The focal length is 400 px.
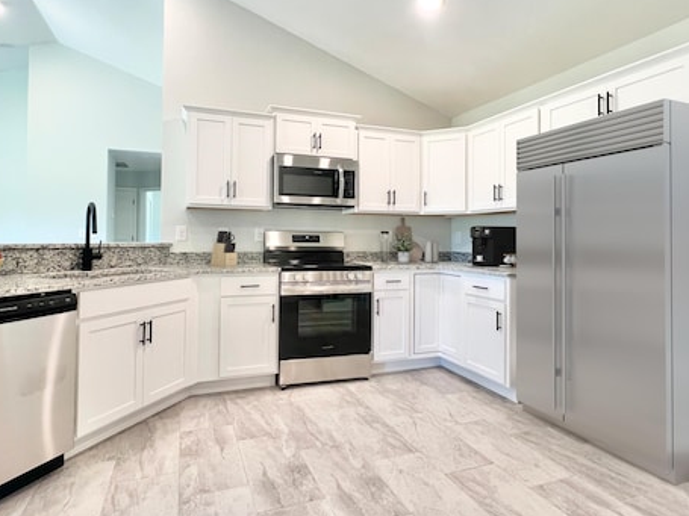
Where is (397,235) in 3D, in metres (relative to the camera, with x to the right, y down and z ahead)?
(0.52, -0.25, 4.10)

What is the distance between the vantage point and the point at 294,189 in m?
3.30

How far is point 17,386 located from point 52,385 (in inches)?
6.5

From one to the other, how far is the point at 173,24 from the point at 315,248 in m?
2.35

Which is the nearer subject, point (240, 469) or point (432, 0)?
point (240, 469)

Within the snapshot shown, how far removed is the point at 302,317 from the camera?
10.4 feet

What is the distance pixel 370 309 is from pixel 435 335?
708 millimetres

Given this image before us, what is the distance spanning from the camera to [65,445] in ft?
6.46

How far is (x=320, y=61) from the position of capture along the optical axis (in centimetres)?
380

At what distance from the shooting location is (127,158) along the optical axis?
216 inches

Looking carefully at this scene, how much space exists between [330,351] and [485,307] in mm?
1259

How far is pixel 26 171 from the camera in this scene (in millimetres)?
4944

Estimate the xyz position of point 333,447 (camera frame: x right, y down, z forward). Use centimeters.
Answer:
(-8, 106, 233)

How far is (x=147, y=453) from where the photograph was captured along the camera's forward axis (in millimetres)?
2195

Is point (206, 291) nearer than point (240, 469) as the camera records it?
No

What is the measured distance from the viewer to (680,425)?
2111 millimetres

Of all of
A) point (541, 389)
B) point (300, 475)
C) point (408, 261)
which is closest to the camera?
point (300, 475)

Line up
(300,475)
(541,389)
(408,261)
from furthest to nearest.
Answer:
1. (408,261)
2. (541,389)
3. (300,475)

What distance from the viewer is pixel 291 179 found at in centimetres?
328

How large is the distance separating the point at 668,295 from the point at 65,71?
21.7 feet

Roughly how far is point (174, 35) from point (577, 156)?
129 inches

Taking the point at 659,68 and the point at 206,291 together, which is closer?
the point at 659,68

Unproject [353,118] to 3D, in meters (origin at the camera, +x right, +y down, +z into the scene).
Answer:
(0.07, -1.27, 3.52)
